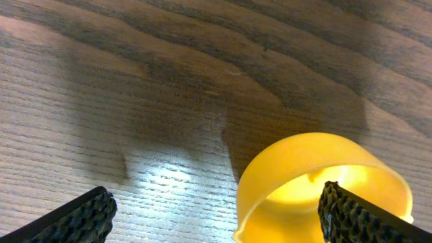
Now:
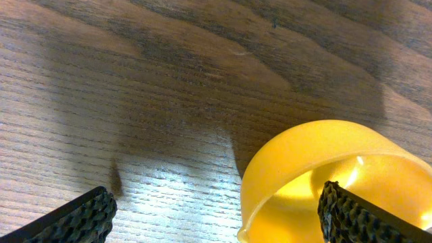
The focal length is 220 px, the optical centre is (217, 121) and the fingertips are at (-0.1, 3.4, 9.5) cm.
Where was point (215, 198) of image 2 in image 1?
[214, 203]
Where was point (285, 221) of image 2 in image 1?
[277, 224]
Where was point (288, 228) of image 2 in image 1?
[281, 230]
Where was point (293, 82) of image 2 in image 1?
[283, 98]
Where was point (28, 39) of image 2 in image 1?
[48, 62]
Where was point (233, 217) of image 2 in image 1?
[231, 221]
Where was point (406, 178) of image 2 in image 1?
[384, 188]
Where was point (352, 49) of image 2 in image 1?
[336, 69]
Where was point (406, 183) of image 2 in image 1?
[383, 192]
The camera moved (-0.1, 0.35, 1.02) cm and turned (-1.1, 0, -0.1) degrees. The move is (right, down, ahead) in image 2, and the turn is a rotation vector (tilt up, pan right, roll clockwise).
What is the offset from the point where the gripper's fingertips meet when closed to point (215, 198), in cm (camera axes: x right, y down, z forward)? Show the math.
Match in image 1: (214, 203)
Lens distortion: small
With the camera's turn undone = (214, 203) rotated by (1.1, 0, 0.1) degrees = (214, 198)
Parallax in x = 214 - 215 = -1 px, too small to triangulate
Estimated depth ≈ 10.5 cm
Right of the camera = (x - centre x) · depth / focal length = (215 - 217) · 10.5 / 220 = -0.1 cm
Down from the camera = (y - centre y) · depth / focal length = (198 - 121) · 10.5 / 220 = 3.7 cm
From the fingertips = (right, down, depth) - fingertips = (-0.1, 3.7, 10.5) - (-0.1, 3.4, 9.5) = (0.0, 0.3, 1.0) cm
If I closed now, would that point be between the fingertips? maybe
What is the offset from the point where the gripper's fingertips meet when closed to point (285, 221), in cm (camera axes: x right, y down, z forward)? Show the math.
Match in image 1: (277, 224)
Lens distortion: small
With the camera's turn undone = (277, 224) rotated by (1.1, 0, 0.1) degrees = (276, 219)
Parallax in x = 276 - 285 = -9 px, too small to triangulate
Estimated depth ≈ 9.9 cm
Right of the camera = (x - centre x) · depth / focal length = (285 - 217) · 9.9 / 220 = 3.1 cm
Down from the camera = (y - centre y) · depth / focal length = (221 - 121) · 9.9 / 220 = 4.5 cm
From the fingertips = (right, down, depth) - fingertips = (3.1, 4.5, 9.9) - (-0.1, 3.4, 9.5) = (3.2, 1.1, 0.4) cm
If I closed now, would that point be between the fingertips? maybe
